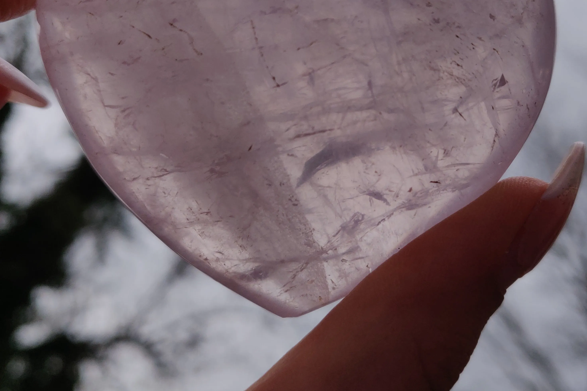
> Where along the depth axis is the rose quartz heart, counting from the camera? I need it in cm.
about 13.1 centimeters
